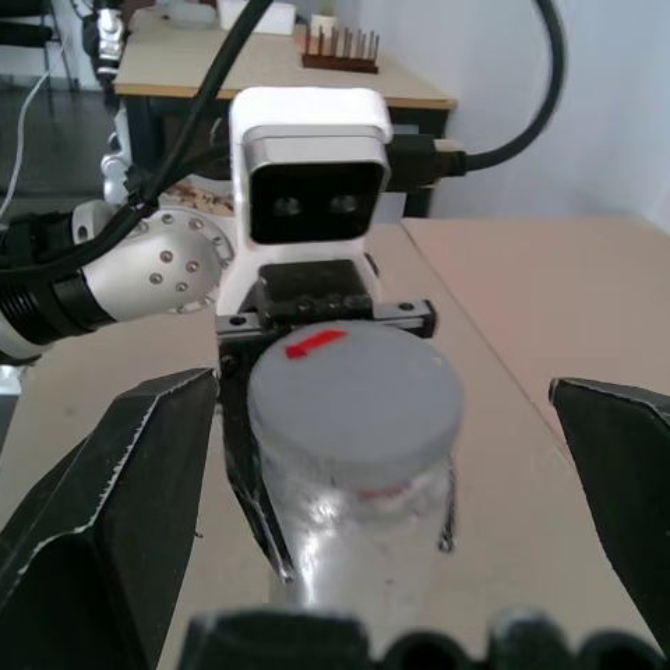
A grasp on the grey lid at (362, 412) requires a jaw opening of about 5cm.
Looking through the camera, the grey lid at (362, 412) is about 12cm away.
